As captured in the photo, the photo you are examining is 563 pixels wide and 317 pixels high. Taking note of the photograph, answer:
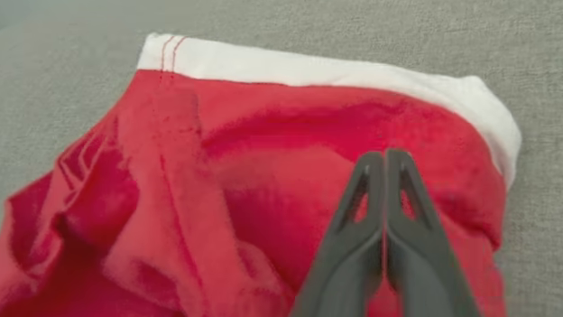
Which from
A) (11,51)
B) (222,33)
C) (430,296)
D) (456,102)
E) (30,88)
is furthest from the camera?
(11,51)

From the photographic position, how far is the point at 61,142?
0.297 metres

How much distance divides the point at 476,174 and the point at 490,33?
9.8 cm

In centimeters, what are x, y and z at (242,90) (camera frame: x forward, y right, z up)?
(16.3, -1.3, 2.4)

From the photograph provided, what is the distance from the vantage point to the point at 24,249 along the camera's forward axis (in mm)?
145

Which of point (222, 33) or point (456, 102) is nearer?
point (456, 102)

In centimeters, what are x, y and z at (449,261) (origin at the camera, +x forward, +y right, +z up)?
(7.0, 2.7, -1.7)

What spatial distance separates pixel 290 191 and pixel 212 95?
0.056 m

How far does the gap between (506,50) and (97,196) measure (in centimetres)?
16.5

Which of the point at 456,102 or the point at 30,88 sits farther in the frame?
the point at 30,88

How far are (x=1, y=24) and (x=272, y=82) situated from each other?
1168mm

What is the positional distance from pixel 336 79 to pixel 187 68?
6.7cm

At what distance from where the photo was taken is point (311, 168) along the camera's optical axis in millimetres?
135

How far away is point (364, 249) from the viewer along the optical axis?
76 mm

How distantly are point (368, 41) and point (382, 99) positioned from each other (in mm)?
98

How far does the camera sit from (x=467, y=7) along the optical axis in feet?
0.675

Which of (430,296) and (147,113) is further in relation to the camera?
(147,113)

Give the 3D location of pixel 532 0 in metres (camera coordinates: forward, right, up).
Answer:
(0.189, 0.118, 0.075)

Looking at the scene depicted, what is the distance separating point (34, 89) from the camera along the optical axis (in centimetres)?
36.3

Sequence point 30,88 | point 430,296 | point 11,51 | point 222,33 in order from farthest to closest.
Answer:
point 11,51
point 30,88
point 222,33
point 430,296

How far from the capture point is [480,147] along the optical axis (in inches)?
4.94

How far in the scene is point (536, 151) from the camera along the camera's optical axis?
0.148 metres

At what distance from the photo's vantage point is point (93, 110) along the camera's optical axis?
302 mm
